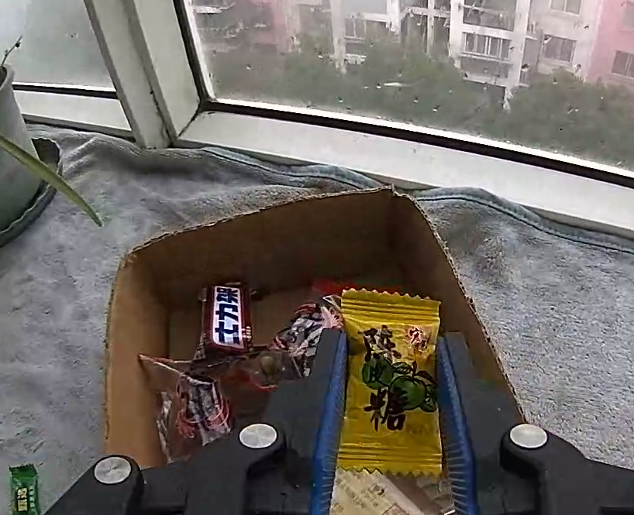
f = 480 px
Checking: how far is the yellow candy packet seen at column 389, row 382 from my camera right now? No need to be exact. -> 11 centimeters.
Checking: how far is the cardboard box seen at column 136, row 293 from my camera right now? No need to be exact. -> 26 centimeters.
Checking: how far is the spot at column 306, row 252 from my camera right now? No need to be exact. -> 28 centimeters.
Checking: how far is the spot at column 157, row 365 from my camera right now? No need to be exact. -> 24 centimeters.
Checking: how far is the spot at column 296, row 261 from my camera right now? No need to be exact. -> 28 centimeters.
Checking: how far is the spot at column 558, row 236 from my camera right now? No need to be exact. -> 29 centimeters.
